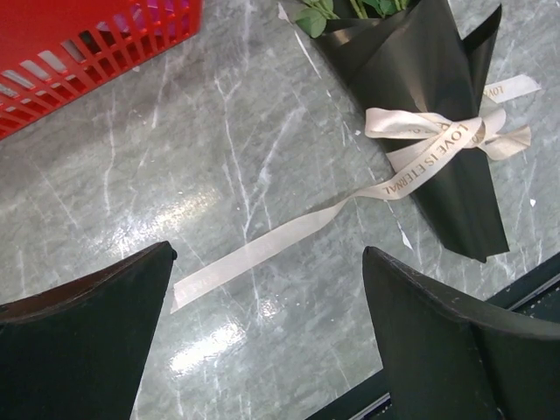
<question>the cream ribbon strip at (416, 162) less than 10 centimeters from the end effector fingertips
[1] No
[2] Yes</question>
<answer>[1] No</answer>
